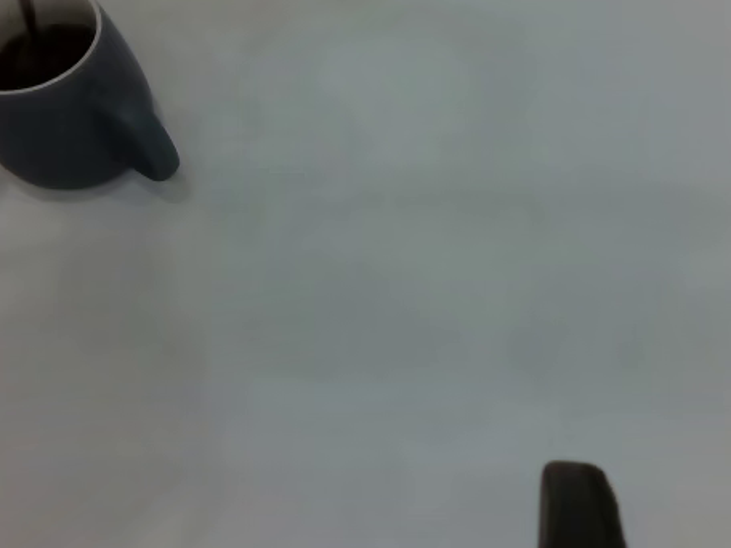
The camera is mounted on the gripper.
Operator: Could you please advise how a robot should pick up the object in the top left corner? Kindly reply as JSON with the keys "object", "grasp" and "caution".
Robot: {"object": "dark grey mug", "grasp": "grip the handle or the sides firmly", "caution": "keep it level and move slowly so the dark contents do not spill"}
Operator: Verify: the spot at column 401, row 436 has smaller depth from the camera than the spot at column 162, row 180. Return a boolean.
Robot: True
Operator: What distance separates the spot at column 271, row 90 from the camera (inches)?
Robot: ~23.2 in.
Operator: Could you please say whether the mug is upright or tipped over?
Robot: Upright
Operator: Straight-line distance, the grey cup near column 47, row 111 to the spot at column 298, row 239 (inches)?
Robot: ~5.6 in.
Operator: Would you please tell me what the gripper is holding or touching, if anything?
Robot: Nothing that can be seen
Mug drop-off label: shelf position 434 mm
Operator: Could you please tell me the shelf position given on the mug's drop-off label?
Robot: 434 mm
